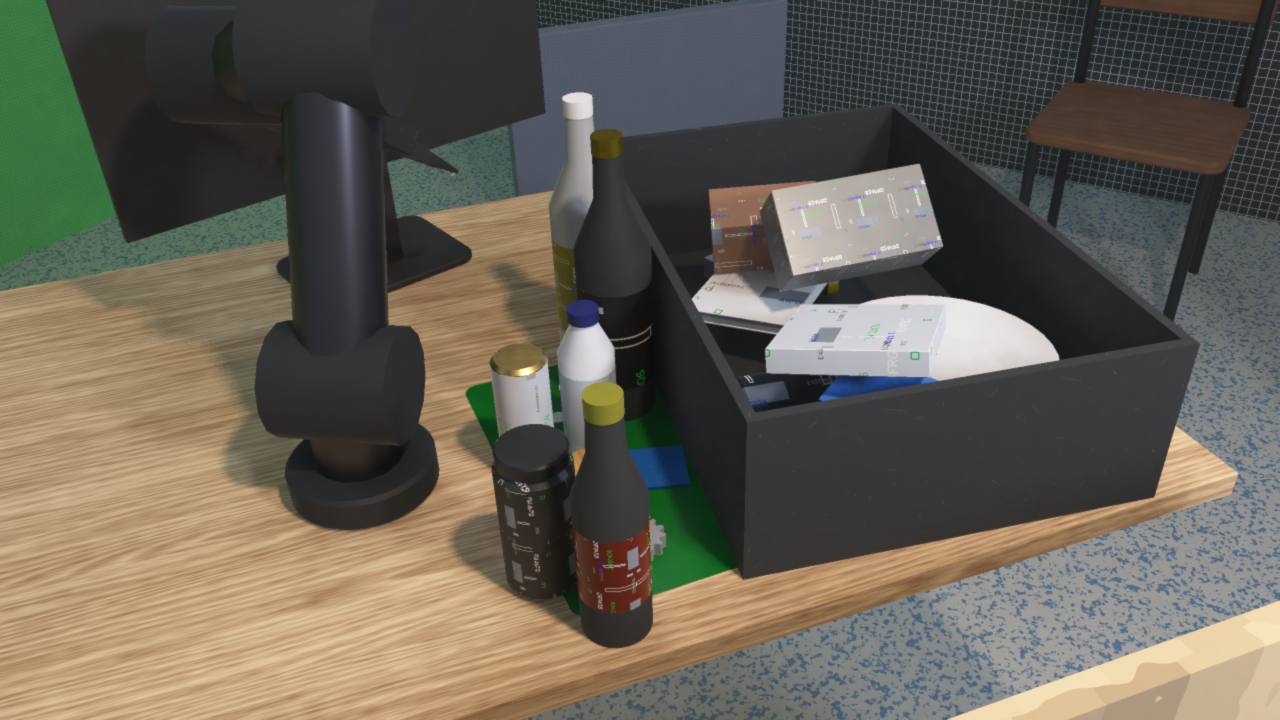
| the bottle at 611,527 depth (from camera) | 806 mm |
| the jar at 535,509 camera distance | 863 mm |
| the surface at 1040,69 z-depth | 3277 mm |
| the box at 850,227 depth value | 1121 mm |
